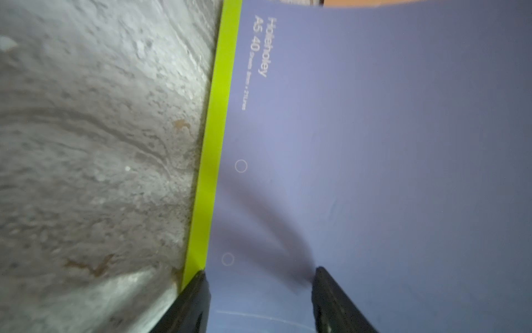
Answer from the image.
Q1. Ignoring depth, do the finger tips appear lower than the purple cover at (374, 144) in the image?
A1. yes

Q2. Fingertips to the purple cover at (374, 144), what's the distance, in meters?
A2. 0.085 m

